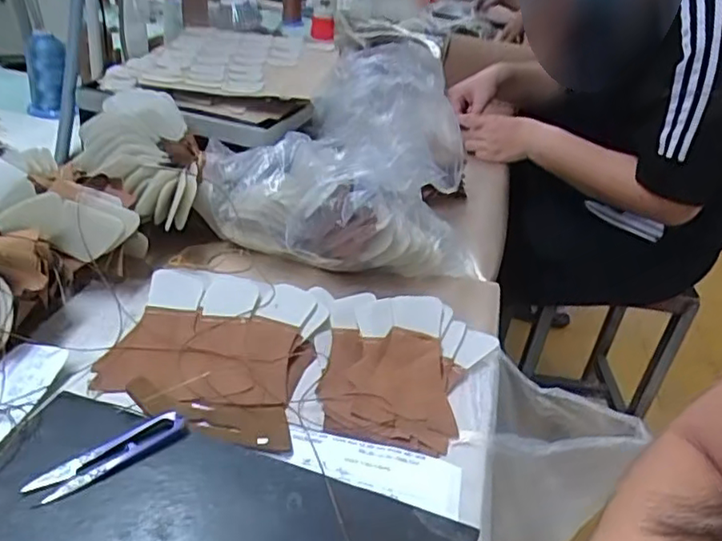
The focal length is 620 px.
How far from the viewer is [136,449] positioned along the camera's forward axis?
40.1 cm

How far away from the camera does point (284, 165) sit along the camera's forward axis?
654mm

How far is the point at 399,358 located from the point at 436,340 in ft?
0.144

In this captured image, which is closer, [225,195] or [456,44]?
[225,195]

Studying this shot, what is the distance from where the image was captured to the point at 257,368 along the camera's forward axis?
49.5cm

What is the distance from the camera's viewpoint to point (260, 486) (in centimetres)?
39.4

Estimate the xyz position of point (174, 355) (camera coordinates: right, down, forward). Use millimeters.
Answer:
(-155, 71, 513)

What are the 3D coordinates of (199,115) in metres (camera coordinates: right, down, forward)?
(-0.183, -0.175, 0.701)

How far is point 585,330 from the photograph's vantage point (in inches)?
73.00

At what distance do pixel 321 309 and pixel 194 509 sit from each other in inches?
8.95

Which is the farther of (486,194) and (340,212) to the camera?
(486,194)

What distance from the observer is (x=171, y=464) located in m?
0.399

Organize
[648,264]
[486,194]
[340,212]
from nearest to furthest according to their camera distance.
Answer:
[340,212] → [486,194] → [648,264]

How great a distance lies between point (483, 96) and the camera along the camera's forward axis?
3.622 feet

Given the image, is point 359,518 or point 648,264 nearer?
point 359,518

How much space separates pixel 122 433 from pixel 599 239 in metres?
0.874

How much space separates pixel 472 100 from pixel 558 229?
27.6 cm

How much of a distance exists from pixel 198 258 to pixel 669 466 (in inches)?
18.97

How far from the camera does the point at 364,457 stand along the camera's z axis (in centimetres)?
44.9

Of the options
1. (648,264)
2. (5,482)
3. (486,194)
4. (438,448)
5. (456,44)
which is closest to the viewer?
(5,482)

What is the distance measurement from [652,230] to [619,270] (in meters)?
0.084

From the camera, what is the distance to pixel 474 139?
3.373 feet

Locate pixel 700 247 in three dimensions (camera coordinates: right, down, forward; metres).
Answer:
(0.580, -0.039, 1.058)
